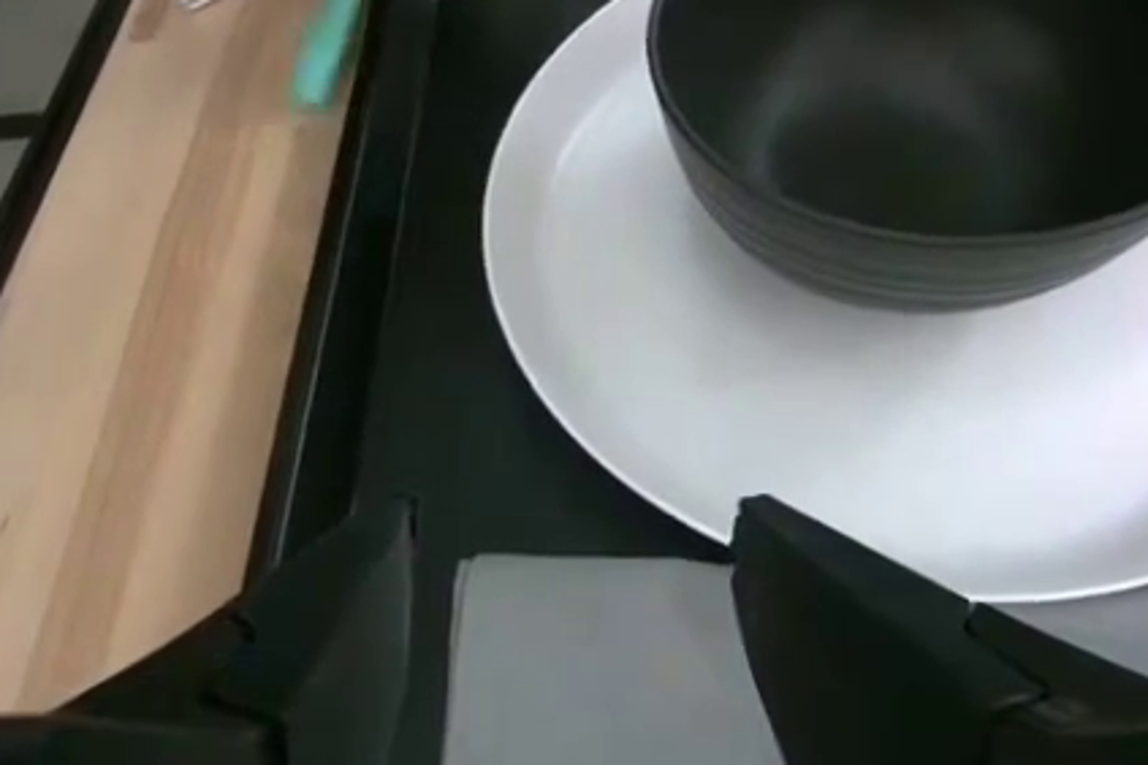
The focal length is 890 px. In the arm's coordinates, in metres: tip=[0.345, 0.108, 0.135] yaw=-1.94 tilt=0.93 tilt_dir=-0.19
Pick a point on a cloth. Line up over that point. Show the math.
Cloth: at (595, 725)
Where the gripper would land: (674, 733)
Gap right in the image ≈ -0.019 m
Gap up in the image ≈ 0.001 m
Image right, in the arm's axes = (cos(yaw), sin(yaw)) = (cos(-1.94), sin(-1.94)) = (-0.361, -0.933)
Image up, in the arm's axes = (-sin(yaw), cos(yaw)) = (0.933, -0.361)
Move = gap right · image right + gap up · image up = -0.019 · (-0.361, -0.933) + 0.001 · (0.933, -0.361) = (0.008, 0.017) m
New position = tip + move = (0.345, 0.108) + (0.008, 0.017) = (0.353, 0.125) m
Length of the move = √(0.008² + 0.017²) = 0.019 m
Lined up already (within 0.02 m)? 0.019 < 0.02, so yes
